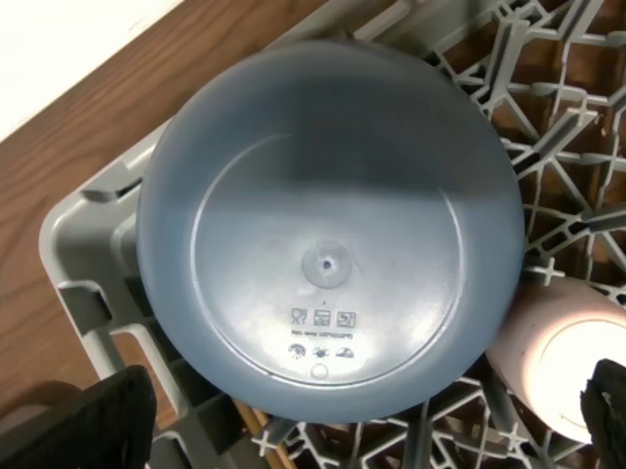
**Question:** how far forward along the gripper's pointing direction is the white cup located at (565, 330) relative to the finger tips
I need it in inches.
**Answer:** approximately 3.0 in

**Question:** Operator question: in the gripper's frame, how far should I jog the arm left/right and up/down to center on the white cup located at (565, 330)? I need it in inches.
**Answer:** 3.3 in right, 1.4 in down

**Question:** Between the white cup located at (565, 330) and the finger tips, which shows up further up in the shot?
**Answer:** the white cup located at (565, 330)

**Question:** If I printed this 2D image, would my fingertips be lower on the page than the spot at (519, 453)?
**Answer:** no

